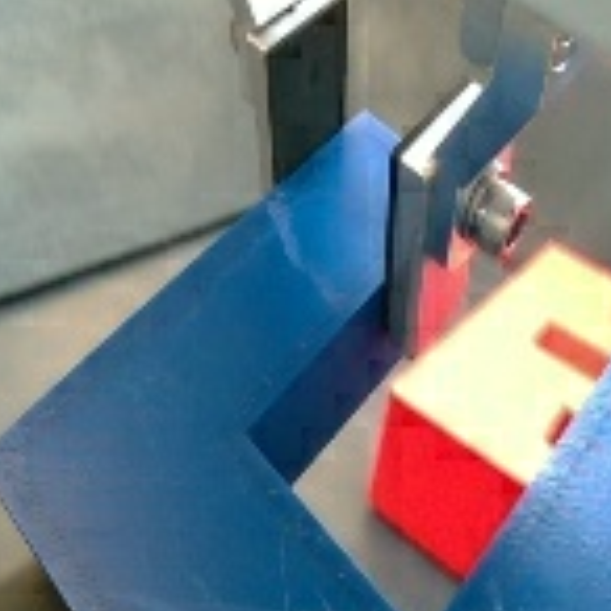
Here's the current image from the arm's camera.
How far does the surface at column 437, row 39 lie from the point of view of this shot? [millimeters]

582 millimeters

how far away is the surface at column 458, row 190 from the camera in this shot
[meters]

0.122 meters

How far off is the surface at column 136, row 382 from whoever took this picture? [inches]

5.0 inches

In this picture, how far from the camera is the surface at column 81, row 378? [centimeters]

12.7 centimeters

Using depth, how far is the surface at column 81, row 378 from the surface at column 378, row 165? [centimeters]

7.5 centimeters

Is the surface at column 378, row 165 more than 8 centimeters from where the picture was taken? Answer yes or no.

yes

